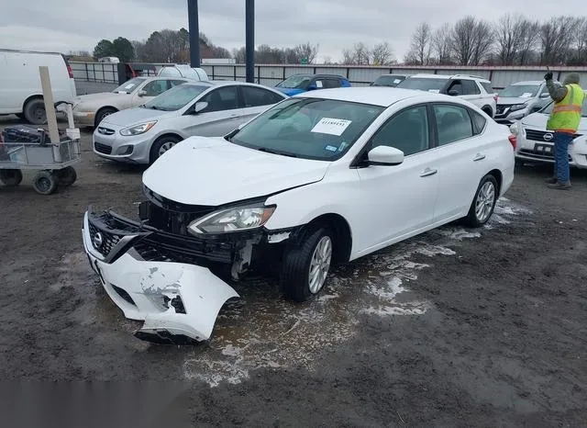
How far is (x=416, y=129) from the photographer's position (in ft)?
15.8

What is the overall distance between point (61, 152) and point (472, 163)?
552 centimetres

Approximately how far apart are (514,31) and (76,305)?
80.9 meters

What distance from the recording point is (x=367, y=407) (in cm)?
284

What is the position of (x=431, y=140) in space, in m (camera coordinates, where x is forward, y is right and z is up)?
(4.96, 1.45, 0.77)

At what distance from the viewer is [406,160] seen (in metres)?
4.59

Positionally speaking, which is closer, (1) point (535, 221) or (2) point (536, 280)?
(2) point (536, 280)

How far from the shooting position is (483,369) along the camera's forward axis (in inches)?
128

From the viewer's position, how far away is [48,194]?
6.98 meters

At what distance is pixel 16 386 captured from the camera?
2.91 m

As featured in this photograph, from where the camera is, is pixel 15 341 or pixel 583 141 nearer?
pixel 15 341

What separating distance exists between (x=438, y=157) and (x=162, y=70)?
1359 cm

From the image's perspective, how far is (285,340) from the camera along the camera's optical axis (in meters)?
3.46

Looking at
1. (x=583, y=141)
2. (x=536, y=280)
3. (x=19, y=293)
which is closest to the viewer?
(x=19, y=293)

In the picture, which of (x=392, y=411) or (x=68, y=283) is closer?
(x=392, y=411)

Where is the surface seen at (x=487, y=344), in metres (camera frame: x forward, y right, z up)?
(3.56, 1.46, -0.98)

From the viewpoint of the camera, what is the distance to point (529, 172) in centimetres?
1005

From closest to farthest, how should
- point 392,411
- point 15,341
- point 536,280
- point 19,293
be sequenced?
point 392,411
point 15,341
point 19,293
point 536,280

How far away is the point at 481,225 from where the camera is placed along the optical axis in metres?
6.14

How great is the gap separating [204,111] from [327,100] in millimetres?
4352

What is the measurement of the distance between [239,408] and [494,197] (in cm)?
473

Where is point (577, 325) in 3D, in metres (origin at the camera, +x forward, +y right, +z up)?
(3.90, 2.34, -0.92)

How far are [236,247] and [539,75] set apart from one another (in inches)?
1000
